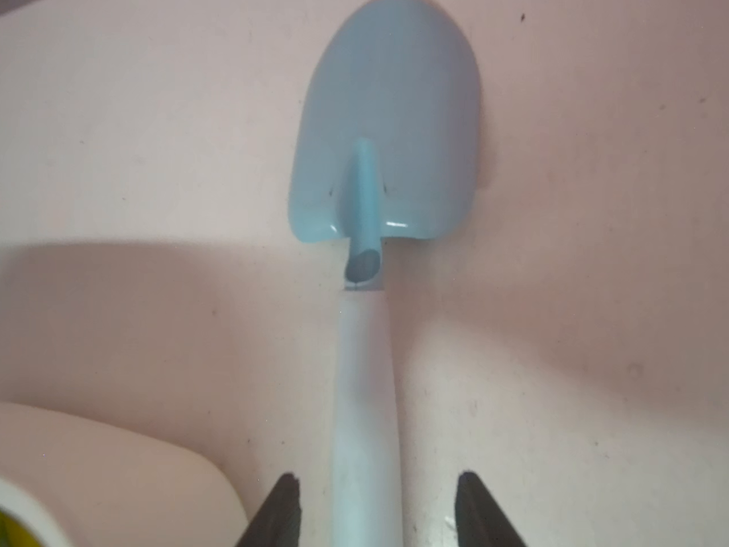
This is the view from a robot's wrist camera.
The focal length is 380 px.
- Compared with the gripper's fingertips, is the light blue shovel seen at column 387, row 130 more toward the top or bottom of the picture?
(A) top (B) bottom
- (A) top
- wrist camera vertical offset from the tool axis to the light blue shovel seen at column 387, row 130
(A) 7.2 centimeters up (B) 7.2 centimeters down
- (A) 7.2 centimeters up
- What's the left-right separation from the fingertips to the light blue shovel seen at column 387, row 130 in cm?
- 0.2 centimeters to the right
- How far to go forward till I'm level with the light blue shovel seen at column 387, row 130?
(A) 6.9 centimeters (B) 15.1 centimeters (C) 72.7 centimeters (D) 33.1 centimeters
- (A) 6.9 centimeters
